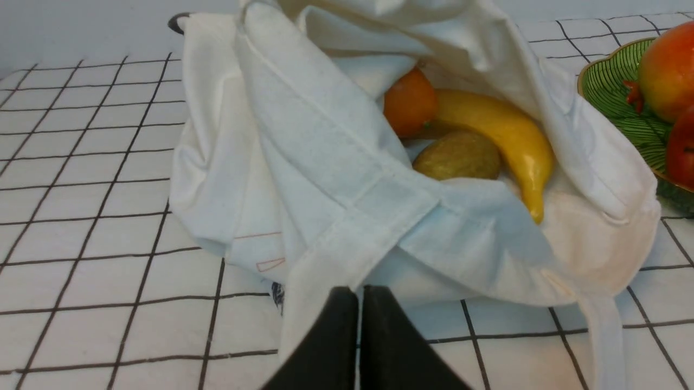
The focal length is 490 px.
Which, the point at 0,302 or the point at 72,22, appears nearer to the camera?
the point at 0,302

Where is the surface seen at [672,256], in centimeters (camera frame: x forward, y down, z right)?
(30.7, 3.5, 20.2)

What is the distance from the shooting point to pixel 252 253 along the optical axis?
251mm

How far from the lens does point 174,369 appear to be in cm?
27.0

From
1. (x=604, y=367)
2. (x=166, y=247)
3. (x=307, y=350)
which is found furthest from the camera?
(x=166, y=247)

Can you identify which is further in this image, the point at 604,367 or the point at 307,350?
the point at 604,367

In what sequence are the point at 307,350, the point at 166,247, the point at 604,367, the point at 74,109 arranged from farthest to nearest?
the point at 74,109 > the point at 166,247 > the point at 604,367 > the point at 307,350

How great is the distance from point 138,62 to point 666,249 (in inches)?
21.08

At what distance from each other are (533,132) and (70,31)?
1.651ft

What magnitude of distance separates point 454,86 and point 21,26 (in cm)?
48.3

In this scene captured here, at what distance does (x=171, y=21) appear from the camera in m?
0.54

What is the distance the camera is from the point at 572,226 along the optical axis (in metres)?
0.30

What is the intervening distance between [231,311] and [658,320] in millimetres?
245

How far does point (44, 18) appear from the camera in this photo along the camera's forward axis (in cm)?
52.8

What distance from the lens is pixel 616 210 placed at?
0.29m

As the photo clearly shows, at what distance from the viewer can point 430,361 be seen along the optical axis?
82mm

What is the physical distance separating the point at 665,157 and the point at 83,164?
44.9 cm

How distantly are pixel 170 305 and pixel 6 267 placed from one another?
126mm

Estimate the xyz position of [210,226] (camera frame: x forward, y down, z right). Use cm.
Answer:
(25.5, 1.3, -7.2)

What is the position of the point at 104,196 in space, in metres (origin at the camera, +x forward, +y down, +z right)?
(0.384, -0.004, -0.191)

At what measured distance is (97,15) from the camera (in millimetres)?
533

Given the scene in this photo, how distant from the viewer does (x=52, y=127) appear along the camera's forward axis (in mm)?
460

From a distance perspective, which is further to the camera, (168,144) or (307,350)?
(168,144)
